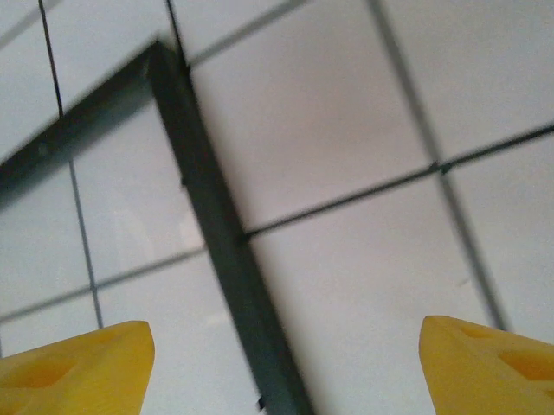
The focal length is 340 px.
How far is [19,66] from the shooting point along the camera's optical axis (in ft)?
0.80

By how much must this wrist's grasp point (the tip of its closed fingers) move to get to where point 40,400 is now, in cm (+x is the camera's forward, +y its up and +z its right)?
(-3.6, 0.2, -4.2)

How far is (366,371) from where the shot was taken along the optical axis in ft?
0.47

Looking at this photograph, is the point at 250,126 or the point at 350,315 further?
the point at 250,126

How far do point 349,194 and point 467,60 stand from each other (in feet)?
0.23

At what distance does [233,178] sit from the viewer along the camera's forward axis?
0.17m

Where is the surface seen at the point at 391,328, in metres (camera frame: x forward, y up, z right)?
(0.140, -0.048, 0.047)

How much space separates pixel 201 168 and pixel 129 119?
6.9 cm

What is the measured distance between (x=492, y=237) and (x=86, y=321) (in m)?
0.22

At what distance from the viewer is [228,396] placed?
16.6cm

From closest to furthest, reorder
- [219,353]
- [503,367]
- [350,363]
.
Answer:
[503,367] < [350,363] < [219,353]

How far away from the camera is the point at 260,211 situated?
16.5cm

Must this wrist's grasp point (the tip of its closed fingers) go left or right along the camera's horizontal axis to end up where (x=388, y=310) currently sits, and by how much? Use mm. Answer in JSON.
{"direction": "right", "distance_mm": 44}

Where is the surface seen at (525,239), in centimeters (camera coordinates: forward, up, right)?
(12.4, -1.1, 9.1)

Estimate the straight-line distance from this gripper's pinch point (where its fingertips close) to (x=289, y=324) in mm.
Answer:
66

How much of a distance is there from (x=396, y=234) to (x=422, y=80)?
0.07 meters

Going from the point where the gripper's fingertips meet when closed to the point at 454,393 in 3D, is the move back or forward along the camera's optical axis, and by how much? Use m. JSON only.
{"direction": "back", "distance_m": 0.017}

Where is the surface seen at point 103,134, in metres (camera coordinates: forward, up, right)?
(0.208, 0.047, -0.106)

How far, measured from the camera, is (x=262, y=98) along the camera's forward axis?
0.551 feet

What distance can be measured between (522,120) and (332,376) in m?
0.13

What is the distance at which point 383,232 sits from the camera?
14.3 cm

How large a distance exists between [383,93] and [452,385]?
4.48 inches

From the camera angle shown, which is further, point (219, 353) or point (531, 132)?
point (219, 353)

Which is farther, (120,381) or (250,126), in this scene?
(250,126)

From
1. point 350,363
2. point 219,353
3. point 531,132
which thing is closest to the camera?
point 531,132

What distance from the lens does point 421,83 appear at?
141mm

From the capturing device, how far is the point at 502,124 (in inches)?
5.06
